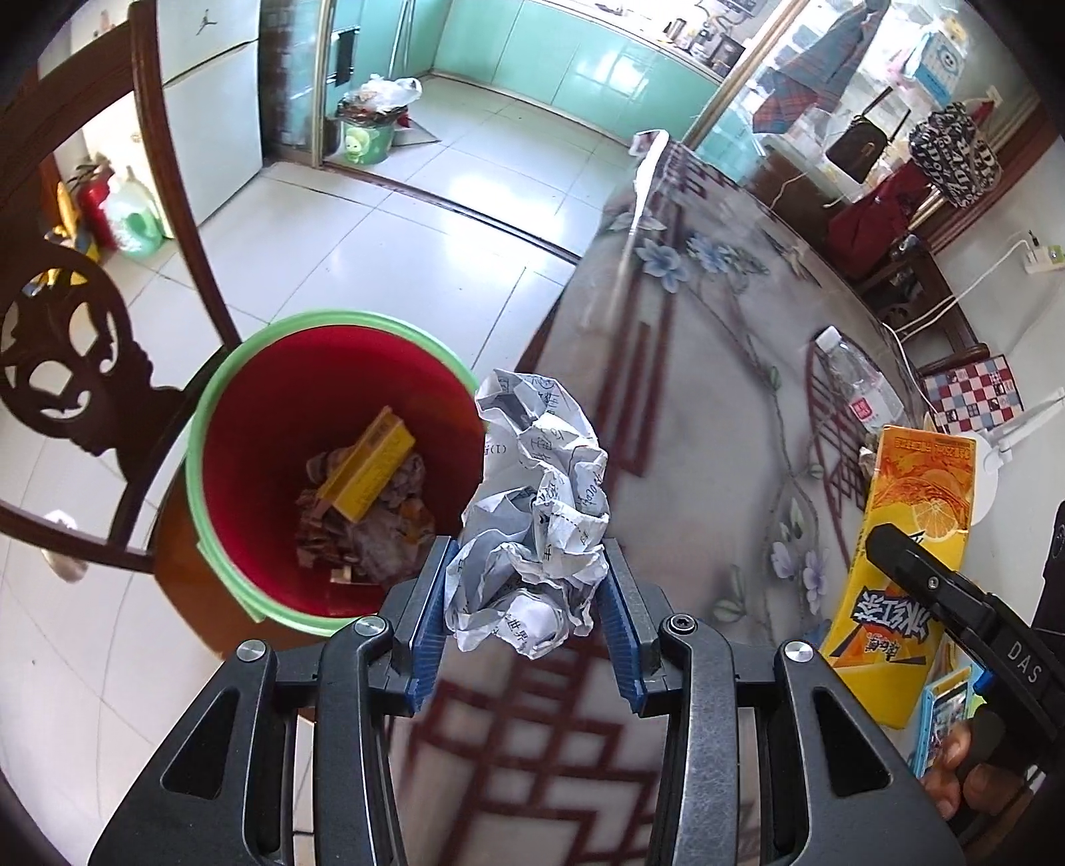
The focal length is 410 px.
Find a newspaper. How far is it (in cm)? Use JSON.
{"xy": [526, 572], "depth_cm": 8.7}
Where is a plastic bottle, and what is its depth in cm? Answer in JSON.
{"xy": [870, 395], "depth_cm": 34.2}
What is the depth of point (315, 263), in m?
1.056
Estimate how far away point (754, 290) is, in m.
0.380
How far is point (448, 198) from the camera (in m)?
1.322
